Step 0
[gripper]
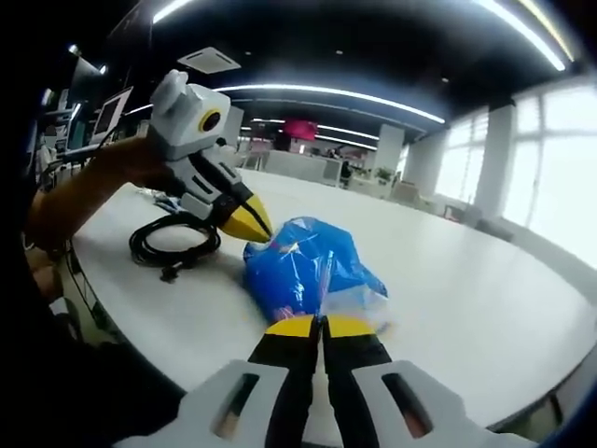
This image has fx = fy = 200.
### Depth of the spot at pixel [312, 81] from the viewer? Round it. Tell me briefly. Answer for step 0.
Approximately 3.2 m.

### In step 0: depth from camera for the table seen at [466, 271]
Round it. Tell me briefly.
It's roughly 0.3 m from the lens.

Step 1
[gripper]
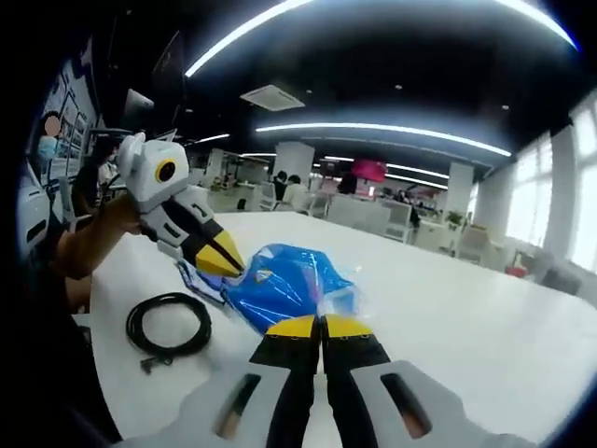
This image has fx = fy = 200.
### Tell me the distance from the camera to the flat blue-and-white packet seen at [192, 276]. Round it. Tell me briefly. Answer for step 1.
Its depth is about 0.3 m.

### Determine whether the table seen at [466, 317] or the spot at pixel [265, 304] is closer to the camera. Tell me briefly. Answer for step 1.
The spot at pixel [265, 304] is closer.

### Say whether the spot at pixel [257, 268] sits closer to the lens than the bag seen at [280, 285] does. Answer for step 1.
No

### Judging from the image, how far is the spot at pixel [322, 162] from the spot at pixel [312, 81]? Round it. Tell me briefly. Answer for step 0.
It comes to 3.1 m.

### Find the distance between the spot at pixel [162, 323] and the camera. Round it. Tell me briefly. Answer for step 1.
That's 0.2 m.

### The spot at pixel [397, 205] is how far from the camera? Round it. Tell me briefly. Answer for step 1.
That's 2.4 m.

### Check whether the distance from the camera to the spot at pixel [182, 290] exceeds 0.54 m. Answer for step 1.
No

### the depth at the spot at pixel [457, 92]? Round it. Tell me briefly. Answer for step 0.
It's about 2.2 m away.

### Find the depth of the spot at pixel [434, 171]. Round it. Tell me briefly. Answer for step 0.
Around 4.5 m.

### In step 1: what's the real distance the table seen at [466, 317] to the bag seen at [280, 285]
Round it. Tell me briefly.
Roughly 0.4 m in a straight line.

